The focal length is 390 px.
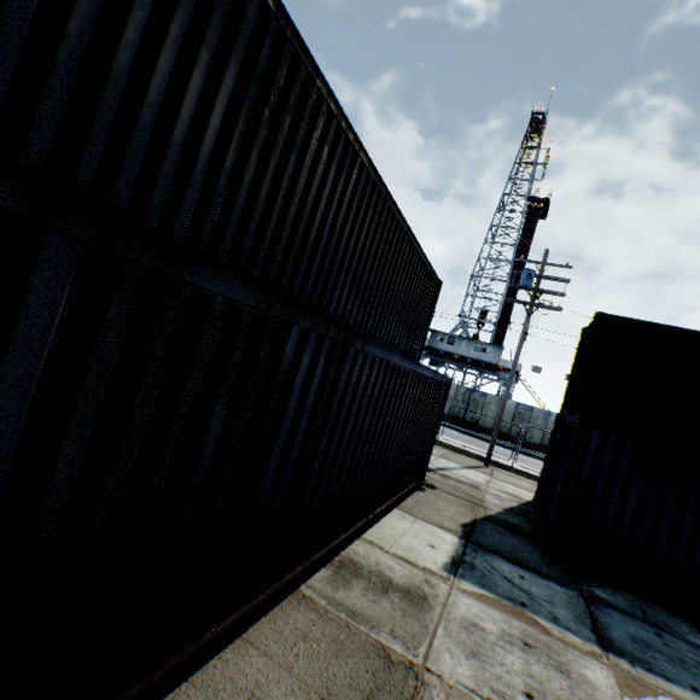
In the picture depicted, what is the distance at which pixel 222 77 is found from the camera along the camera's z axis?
3.61 meters

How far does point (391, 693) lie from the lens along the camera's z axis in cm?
343

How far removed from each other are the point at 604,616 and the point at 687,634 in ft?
5.30

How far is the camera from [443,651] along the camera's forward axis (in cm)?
417

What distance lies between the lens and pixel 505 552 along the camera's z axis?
7503 millimetres

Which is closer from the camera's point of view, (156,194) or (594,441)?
(156,194)

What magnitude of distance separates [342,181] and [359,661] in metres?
5.93

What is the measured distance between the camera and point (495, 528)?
28.8 feet

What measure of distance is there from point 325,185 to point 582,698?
267 inches

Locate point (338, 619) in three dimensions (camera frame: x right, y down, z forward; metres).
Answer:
(-0.11, 2.87, 4.18)

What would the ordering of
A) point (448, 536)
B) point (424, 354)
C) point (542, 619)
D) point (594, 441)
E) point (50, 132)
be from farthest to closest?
point (424, 354)
point (594, 441)
point (448, 536)
point (542, 619)
point (50, 132)

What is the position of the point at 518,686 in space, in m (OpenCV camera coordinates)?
(1.73, 3.42, 3.98)

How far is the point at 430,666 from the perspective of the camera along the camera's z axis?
3886 millimetres

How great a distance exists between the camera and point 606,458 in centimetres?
794

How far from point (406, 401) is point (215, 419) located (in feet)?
15.4

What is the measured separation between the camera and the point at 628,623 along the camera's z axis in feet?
19.9

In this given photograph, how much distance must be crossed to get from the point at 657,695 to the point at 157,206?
24.6 ft

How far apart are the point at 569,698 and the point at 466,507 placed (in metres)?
5.74

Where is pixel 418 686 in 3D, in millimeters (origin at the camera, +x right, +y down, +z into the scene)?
(635, 3083, 3599)

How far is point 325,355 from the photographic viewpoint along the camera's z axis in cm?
375

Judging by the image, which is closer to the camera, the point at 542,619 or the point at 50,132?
the point at 50,132

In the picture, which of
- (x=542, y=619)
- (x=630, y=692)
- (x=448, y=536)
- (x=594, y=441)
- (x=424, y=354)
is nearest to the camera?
(x=630, y=692)

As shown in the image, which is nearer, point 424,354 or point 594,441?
point 594,441
